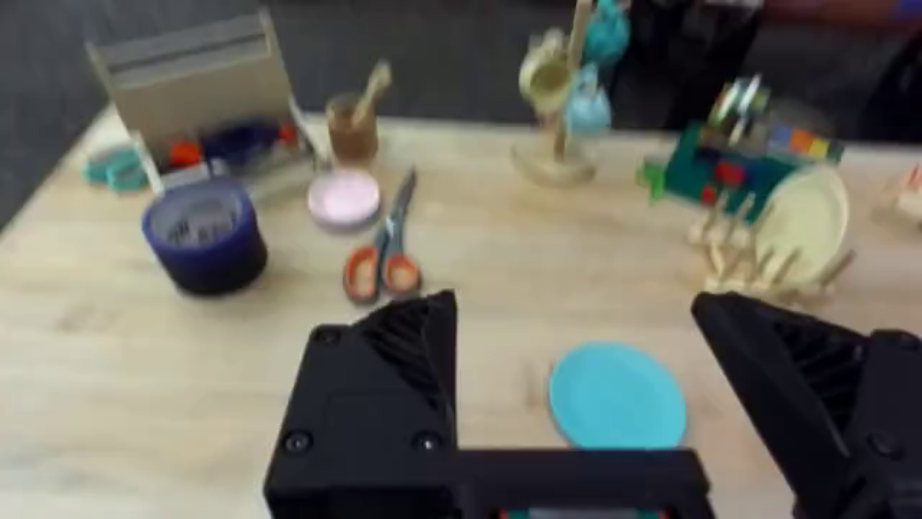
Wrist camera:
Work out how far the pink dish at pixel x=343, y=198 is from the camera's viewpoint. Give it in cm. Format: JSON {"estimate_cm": 59.8}
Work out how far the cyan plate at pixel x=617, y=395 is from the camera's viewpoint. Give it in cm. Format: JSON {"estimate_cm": 45.3}
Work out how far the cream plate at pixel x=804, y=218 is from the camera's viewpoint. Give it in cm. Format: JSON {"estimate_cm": 49.9}
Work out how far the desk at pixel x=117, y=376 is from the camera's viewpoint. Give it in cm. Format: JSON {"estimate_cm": 45.7}
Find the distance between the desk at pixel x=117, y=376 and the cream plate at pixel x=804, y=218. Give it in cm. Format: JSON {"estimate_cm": 64.5}
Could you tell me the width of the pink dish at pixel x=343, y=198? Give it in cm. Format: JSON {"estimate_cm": 8.2}
